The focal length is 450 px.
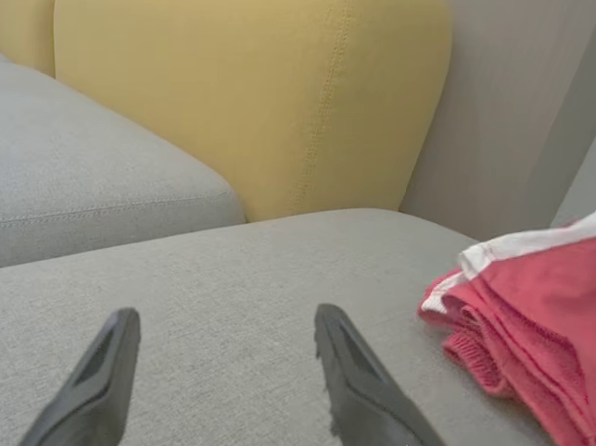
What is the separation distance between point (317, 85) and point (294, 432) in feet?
1.805

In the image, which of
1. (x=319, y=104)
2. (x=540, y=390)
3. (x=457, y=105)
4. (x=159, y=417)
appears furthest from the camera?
(x=457, y=105)

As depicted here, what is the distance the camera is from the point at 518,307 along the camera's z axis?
291mm

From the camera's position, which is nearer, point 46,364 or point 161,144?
point 46,364

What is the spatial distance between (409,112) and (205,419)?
679 mm

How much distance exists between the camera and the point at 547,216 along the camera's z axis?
0.925 meters

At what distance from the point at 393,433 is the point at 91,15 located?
53.45 inches

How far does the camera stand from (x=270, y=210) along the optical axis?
0.756 meters

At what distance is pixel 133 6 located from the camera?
1009 mm

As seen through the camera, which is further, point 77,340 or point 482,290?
point 482,290

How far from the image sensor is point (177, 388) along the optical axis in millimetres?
230

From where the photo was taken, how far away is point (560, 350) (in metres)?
0.284

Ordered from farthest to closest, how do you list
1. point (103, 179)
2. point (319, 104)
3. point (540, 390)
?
point (319, 104)
point (103, 179)
point (540, 390)

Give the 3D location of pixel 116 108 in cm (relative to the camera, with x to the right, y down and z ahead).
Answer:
(-44.6, -28.4, 110.0)

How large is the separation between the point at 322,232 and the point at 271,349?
0.247 metres

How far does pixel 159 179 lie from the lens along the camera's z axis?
646 mm

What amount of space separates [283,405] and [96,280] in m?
0.174

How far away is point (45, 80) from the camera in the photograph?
45.26 inches

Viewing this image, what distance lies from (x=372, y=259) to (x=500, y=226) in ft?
1.529

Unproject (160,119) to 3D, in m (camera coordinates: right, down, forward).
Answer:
(-0.289, -0.218, 0.953)

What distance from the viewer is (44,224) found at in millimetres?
498

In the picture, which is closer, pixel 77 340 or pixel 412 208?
pixel 77 340

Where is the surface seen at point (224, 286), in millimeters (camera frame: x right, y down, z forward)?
(-57, 49, 346)
